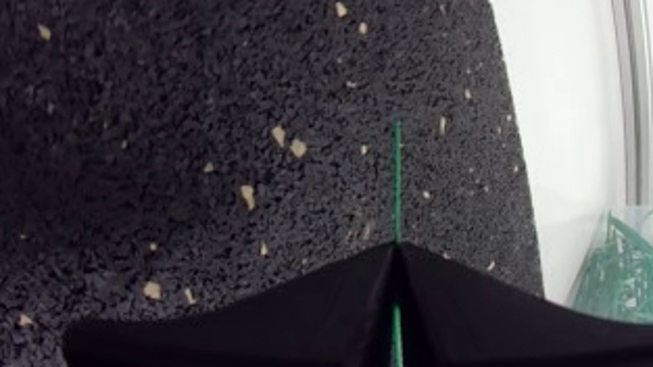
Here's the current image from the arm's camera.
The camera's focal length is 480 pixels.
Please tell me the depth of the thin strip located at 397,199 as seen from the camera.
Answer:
7.2 in
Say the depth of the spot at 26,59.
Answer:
3.5 in
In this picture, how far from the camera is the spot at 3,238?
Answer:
3.5 in
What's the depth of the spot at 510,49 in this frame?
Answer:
10.6 in
